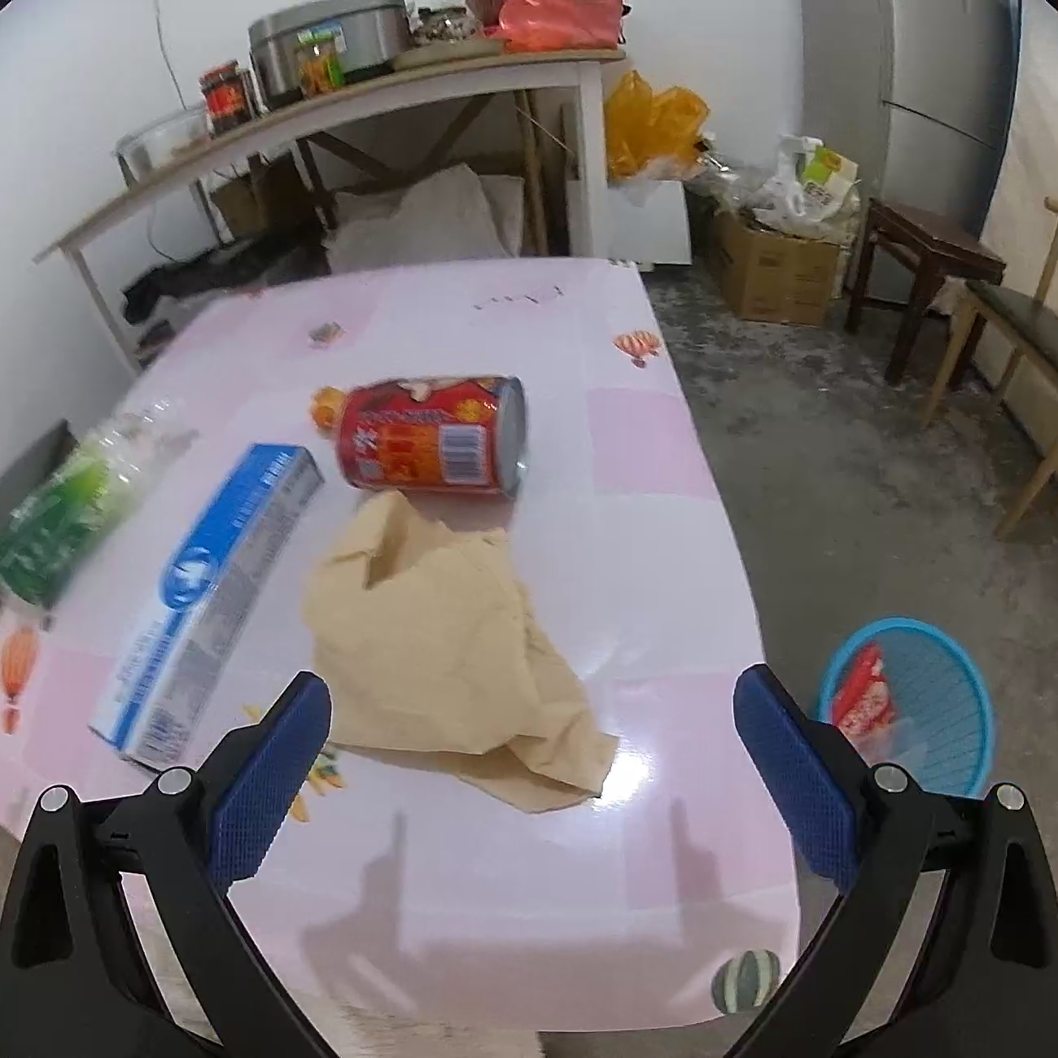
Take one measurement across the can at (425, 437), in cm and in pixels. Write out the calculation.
True size ≈ 5.7 cm
Opposite edges: (422, 491), (429, 377)
Size in pixels = √((429 − 422)² + (491 − 377)²) = 114 px
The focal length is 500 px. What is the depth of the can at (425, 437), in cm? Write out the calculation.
Depth = focal length × true size / size in pixels = 500 × 5.7 / 114 = 25.0 cm
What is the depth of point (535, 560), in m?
0.245
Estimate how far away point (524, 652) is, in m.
0.172
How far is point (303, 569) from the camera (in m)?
0.257
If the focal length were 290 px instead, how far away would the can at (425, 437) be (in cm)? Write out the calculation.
Depth = focal length × true size / size in pixels = 290 × 5.7 / 114 = 14.5 cm
